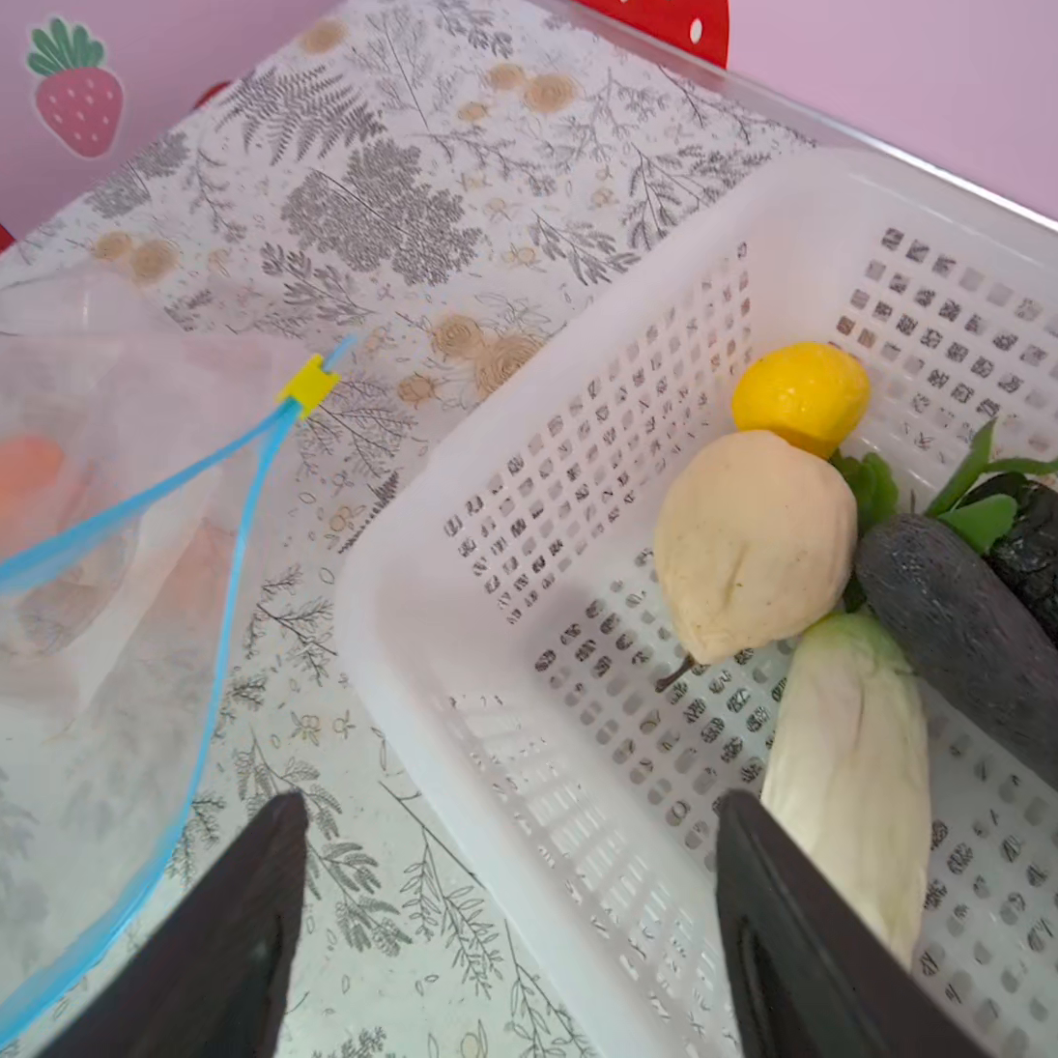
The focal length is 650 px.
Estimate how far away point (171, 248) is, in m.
0.46
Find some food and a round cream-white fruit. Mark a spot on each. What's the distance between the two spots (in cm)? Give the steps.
Food: pixel (844, 774), depth ≈ 21.7 cm
Round cream-white fruit: pixel (755, 529), depth ≈ 23.4 cm
Difference in the image plane ≈ 7.9 cm
Depth difference = 23.4 − 21.7 = 1.7 cm
Straight-line distance = √(difference in the image plane² + depth difference²) = √(7.9² + 1.7²) = 8.1 cm
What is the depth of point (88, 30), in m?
0.50
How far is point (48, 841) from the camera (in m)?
0.30
